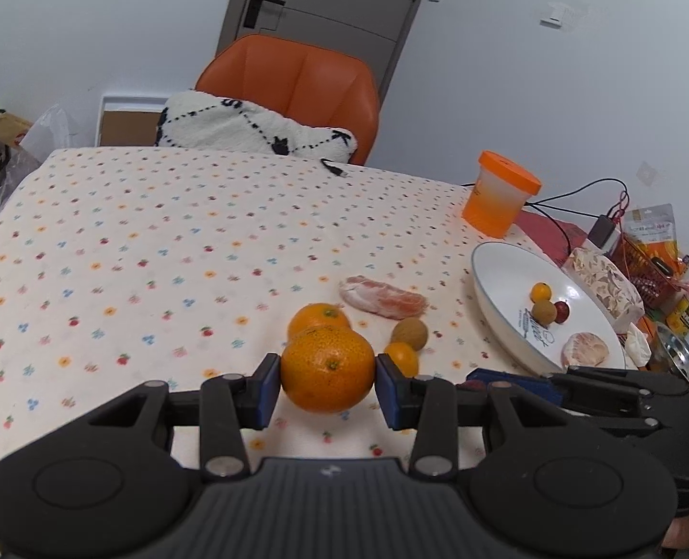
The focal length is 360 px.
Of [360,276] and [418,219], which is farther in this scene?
[418,219]

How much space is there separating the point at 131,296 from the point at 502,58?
1400 millimetres

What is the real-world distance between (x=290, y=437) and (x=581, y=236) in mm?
911

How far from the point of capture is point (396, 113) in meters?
1.639

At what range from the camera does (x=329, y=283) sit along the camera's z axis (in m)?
0.287

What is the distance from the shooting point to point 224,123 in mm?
713

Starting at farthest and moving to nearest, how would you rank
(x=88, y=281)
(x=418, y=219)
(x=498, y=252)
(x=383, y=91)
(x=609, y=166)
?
(x=383, y=91), (x=609, y=166), (x=418, y=219), (x=498, y=252), (x=88, y=281)

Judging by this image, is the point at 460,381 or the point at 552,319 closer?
the point at 460,381

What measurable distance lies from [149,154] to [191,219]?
0.159 meters

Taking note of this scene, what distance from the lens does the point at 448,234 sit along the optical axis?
0.441 m

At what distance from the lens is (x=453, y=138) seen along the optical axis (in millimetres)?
1328

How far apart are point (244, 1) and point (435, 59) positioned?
88.8cm

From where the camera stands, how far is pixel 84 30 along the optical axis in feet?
2.967

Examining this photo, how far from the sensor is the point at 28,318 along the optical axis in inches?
6.22

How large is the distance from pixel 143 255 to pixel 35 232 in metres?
0.109

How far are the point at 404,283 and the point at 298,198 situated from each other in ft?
0.512

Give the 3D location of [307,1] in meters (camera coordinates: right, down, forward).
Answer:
(-0.152, -1.249, 1.236)

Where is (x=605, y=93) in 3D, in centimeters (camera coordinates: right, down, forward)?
(78.3, -54.7, 73.3)

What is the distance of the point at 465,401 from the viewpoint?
0.321 feet

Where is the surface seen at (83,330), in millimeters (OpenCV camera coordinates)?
(-158, 32, 173)

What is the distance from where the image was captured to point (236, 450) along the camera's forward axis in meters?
0.065

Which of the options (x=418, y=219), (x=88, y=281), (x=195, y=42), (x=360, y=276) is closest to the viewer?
(x=88, y=281)
